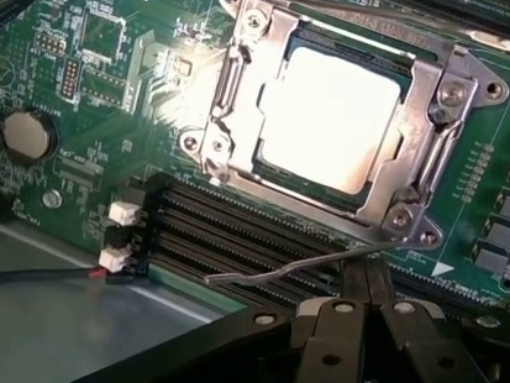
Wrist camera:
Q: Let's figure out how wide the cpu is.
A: 4.3 cm
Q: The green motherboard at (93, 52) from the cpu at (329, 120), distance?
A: 9.5 cm
